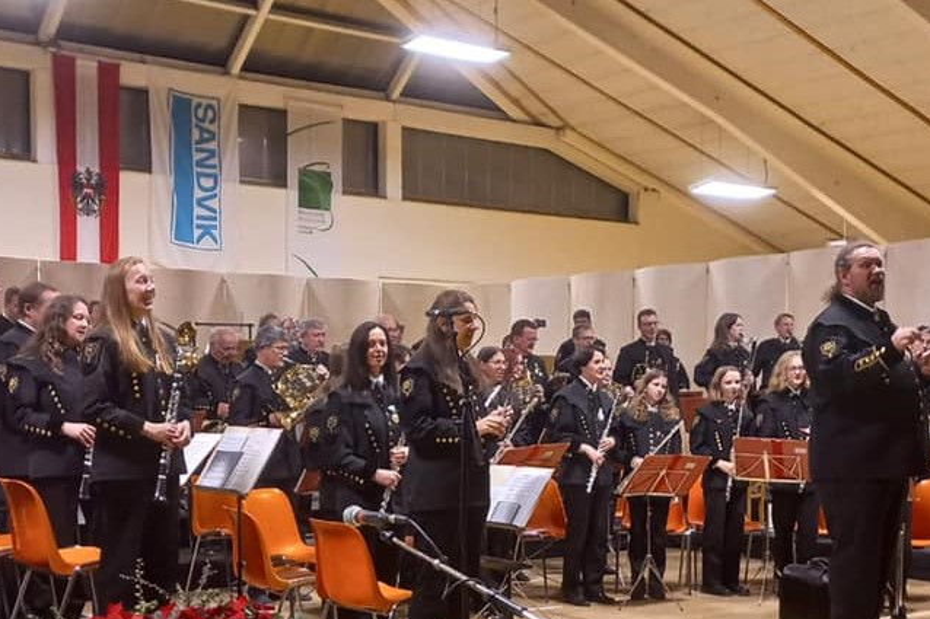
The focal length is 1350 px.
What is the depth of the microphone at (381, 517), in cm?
335.9
